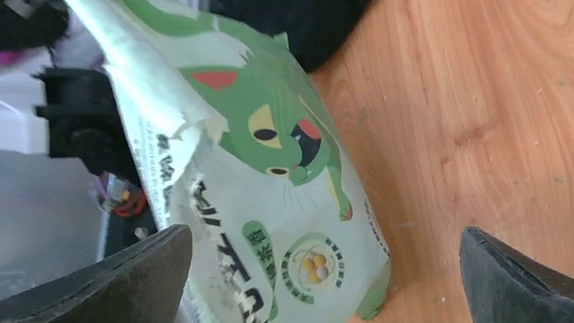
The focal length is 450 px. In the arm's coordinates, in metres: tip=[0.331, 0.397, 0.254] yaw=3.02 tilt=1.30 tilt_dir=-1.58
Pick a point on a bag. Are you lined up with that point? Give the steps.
Bag: at (242, 160)
Where the gripper would land, going straight down: (457, 315)
Error right in the image ≈ -0.070 m
Error up in the image ≈ 0.062 m
Image right, in the arm's axes = (cos(yaw), sin(yaw)) = (cos(3.02), sin(3.02)) = (-0.993, 0.121)
Image up, in the arm's axes = (-sin(yaw), cos(yaw)) = (-0.121, -0.993)
Move = error right × image right + error up × image up = -0.070 × (-0.993, 0.121) + 0.062 × (-0.121, -0.993) = (0.062, -0.070) m
Goal = tip + move = (0.331, 0.397) + (0.062, -0.070) = (0.393, 0.327) m
Length of the move = √(0.062² + (-0.070)²) = 0.094 m
Lined up (within 0.02 m)? 0.094 ≥ 0.02, so no
